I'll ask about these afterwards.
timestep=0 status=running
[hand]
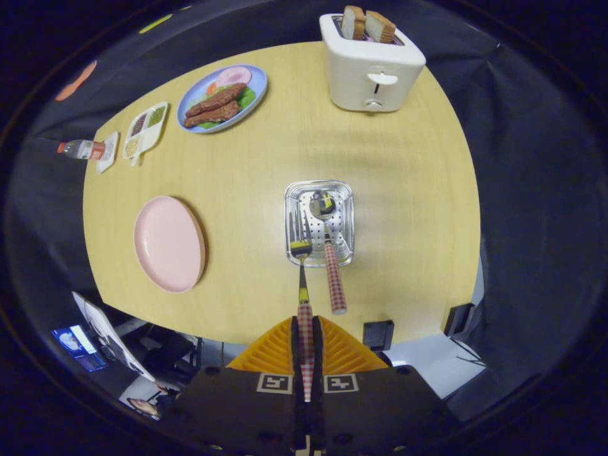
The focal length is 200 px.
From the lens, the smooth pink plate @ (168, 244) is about 35.0 cm away.
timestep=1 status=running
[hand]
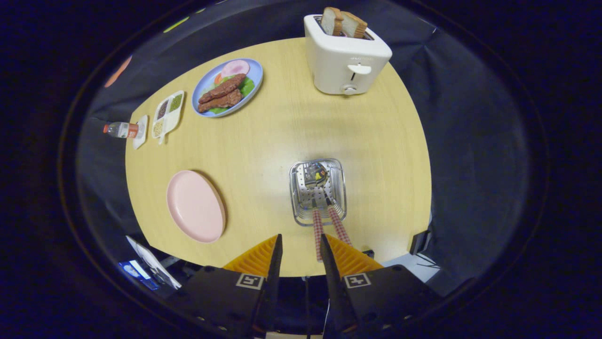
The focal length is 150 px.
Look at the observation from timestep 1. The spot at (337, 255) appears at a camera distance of 9.9 cm.
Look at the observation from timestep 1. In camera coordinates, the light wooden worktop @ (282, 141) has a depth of 30.1 cm.
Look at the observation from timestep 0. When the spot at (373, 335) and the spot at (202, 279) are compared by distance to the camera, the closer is the spot at (373, 335).
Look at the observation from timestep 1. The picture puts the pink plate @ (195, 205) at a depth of 30.3 cm.
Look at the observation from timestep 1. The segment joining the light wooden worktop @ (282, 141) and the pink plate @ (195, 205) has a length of 28.9 cm.
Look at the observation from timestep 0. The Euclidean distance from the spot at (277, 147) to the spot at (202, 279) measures 31.1 cm.
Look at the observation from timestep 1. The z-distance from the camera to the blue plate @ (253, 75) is 28.1 cm.
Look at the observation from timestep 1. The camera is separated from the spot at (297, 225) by 30.5 cm.
